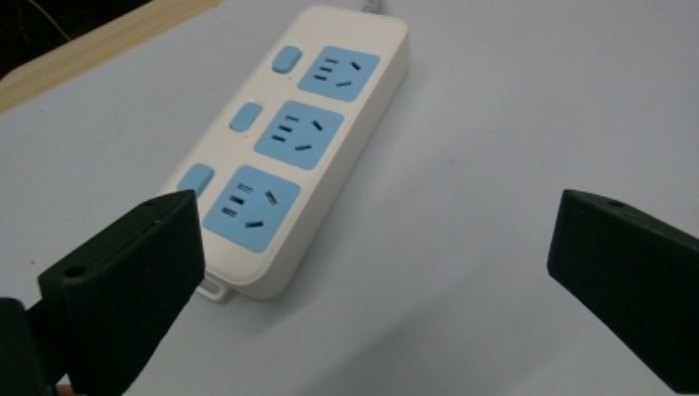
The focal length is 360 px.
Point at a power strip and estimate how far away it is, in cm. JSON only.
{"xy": [266, 169], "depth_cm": 16.2}
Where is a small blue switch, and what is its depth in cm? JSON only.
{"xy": [287, 58], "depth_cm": 19.3}
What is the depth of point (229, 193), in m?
0.159
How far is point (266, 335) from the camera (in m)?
0.157
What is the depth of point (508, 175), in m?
0.174
